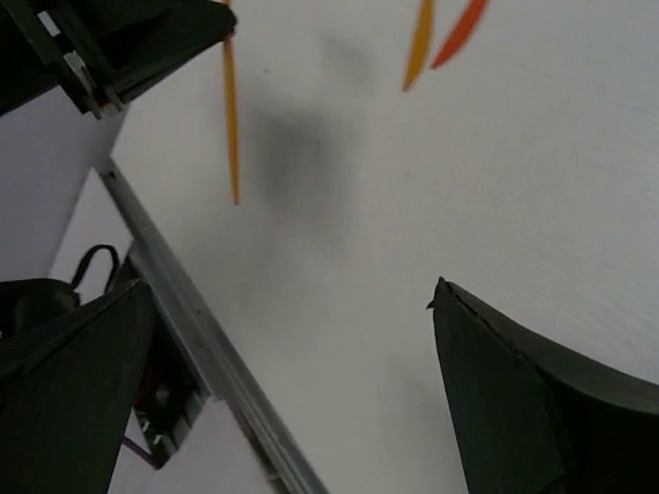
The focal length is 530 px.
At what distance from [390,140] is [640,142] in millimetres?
155

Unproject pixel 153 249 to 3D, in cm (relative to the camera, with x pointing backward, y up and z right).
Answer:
(-57.7, -0.3, -19.3)

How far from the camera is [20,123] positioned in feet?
2.134

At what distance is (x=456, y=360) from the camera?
12.8 centimetres

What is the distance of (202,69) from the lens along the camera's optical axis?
0.559 m

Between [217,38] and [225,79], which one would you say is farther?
[225,79]

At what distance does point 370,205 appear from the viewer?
14.47 inches

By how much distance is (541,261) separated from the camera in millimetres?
279

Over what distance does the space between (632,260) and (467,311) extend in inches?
6.71

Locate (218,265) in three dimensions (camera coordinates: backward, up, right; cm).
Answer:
(-48.6, -1.7, -10.2)

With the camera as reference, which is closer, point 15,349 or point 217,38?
point 15,349

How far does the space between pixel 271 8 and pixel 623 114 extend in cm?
33.8

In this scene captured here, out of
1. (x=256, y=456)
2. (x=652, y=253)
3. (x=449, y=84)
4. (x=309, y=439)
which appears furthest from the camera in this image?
(x=256, y=456)

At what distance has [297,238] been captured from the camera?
0.414 metres

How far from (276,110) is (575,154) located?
0.261m

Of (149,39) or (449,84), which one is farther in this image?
(449,84)

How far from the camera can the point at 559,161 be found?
0.918 ft

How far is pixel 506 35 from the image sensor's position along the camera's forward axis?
31.1cm

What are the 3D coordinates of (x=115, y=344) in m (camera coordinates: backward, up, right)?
(-0.119, -0.022, -0.048)

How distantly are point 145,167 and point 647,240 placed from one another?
1.751 feet

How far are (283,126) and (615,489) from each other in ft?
1.352

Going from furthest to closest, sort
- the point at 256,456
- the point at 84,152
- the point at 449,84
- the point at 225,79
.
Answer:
the point at 84,152, the point at 225,79, the point at 256,456, the point at 449,84

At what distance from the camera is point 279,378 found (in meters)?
0.407
